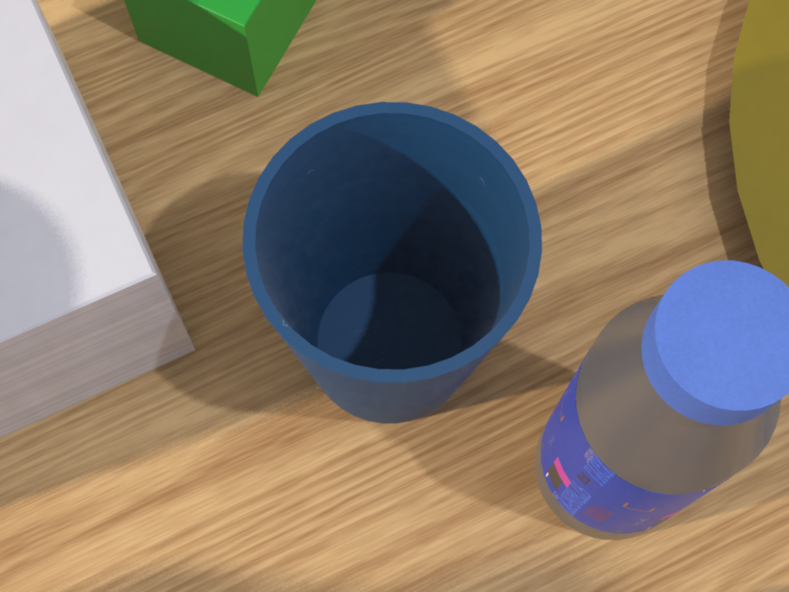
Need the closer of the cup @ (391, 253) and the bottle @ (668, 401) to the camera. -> the bottle
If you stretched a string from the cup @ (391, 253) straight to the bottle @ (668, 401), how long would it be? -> around 5.5 inches
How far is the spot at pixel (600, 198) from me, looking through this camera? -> around 15.6 inches
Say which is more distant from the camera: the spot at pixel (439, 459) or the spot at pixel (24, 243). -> the spot at pixel (439, 459)
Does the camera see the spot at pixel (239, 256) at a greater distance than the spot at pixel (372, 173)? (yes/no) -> yes
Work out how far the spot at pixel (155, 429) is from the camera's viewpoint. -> around 14.7 inches
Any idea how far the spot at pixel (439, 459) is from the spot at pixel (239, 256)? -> around 3.5 inches
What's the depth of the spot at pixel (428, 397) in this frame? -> around 12.8 inches
